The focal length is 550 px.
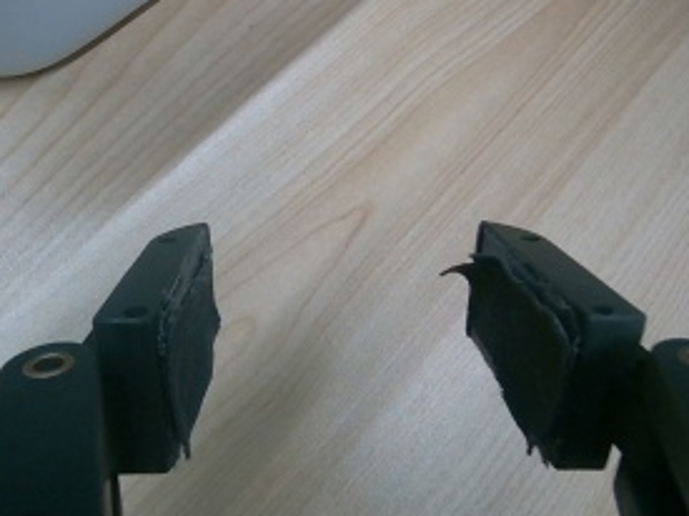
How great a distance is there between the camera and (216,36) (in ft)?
0.57

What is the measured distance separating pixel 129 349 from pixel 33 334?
78 mm

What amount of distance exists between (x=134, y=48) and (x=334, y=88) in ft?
0.21

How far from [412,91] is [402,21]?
0.091ft

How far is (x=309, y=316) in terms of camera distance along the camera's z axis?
6.01 inches

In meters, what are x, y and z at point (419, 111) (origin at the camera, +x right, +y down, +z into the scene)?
(0.024, -0.048, 0.182)

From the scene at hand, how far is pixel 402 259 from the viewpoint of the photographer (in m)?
0.17

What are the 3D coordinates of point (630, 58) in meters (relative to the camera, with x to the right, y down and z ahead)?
(0.105, -0.073, 0.210)

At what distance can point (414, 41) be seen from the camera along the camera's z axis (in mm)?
190

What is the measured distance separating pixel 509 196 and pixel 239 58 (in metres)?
0.10

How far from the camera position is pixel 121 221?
148mm

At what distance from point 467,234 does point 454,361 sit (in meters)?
0.04

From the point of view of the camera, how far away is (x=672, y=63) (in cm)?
21.4

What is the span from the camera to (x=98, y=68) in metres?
0.16

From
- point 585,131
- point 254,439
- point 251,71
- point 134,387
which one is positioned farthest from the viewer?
point 585,131

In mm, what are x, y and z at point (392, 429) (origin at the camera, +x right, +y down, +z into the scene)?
(13, 47, 149)

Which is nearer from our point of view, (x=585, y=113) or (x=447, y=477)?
(x=447, y=477)

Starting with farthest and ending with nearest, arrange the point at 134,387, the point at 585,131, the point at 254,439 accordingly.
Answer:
the point at 585,131 → the point at 254,439 → the point at 134,387

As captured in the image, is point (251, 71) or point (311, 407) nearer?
point (311, 407)

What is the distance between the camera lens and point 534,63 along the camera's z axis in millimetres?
199

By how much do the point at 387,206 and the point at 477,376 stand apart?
5.7cm

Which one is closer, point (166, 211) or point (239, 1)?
point (166, 211)

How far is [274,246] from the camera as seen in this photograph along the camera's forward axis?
15.6 centimetres
